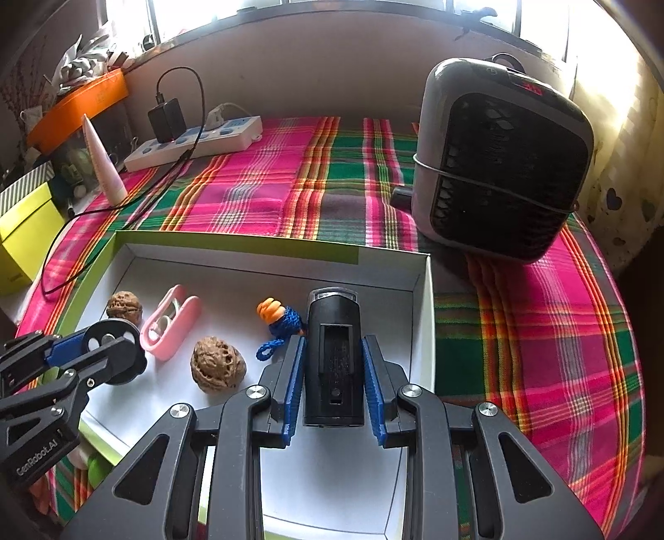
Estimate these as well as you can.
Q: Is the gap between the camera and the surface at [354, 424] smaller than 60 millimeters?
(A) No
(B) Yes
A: A
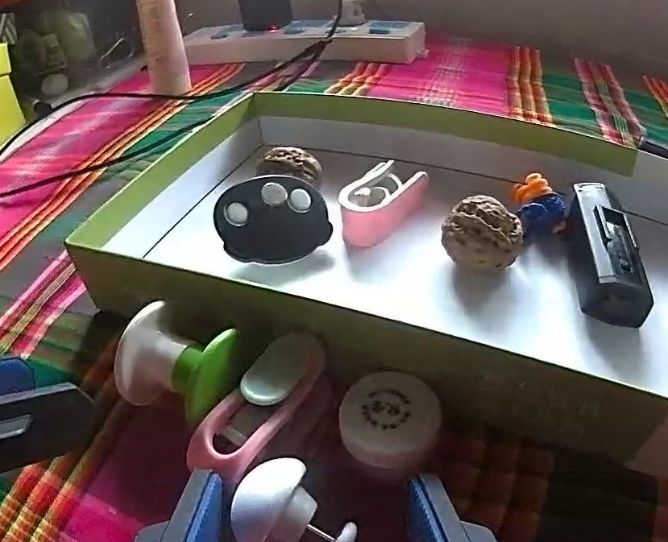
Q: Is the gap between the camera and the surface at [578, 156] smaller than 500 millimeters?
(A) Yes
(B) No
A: A
